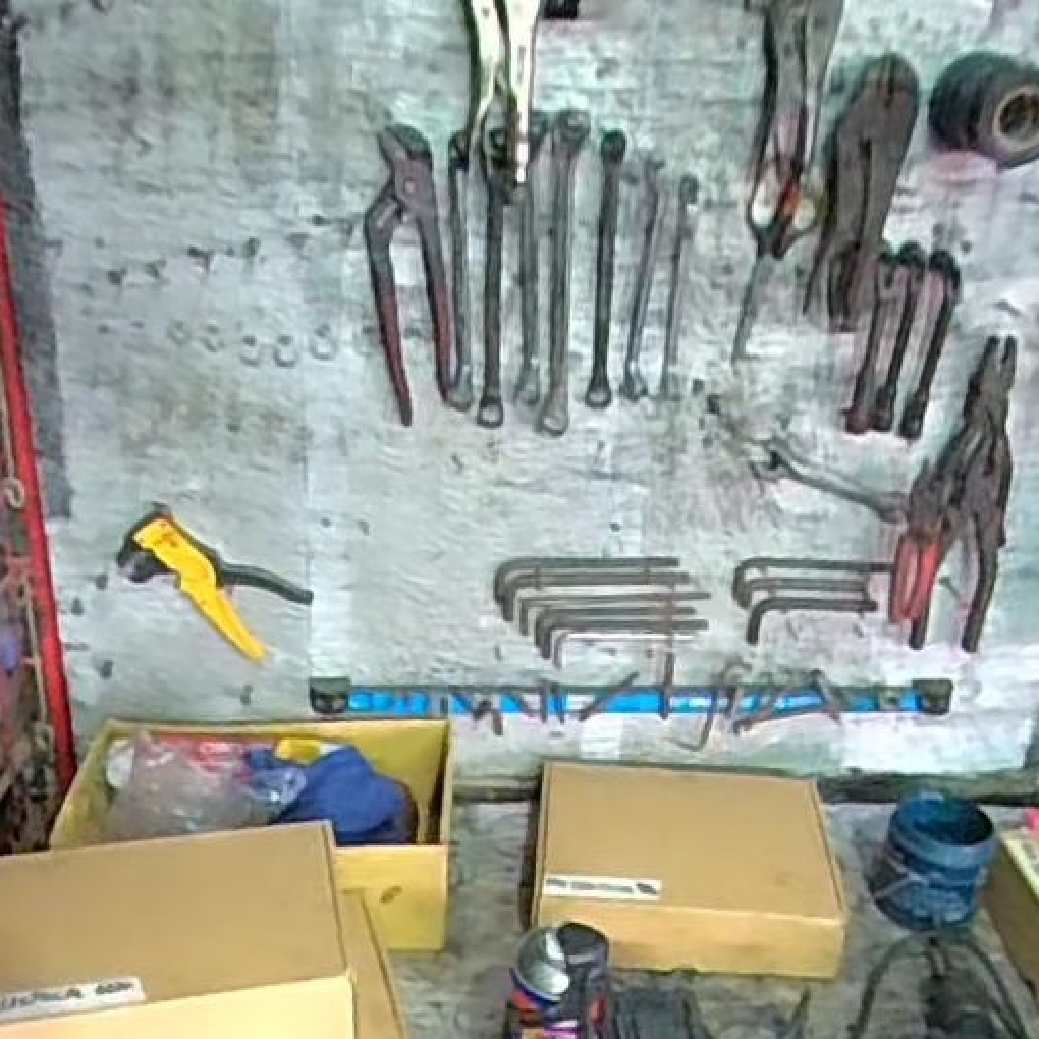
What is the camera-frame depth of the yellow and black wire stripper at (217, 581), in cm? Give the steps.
Opposite edges: (145, 513), (308, 606)
Real span parallel to the image plane ≈ 17.5 cm
Span in the image = √((308 − 145)² + (606 − 513)²) = 188 px
Focal length ≈ 1210 px
Depth = focal length × real span / span in the image = 1210 × 17.5 / 188 = 112.6 cm
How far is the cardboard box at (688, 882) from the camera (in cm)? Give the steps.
Opposite edges: (529, 861), (841, 879)
Real span parallel to the image plane ≈ 29.1 cm
Span in the image = √((841 − 529)² + (879 − 861)²) = 313 px
Depth = focal length × real span / span in the image = 1210 × 29.1 / 313 = 112.5 cm
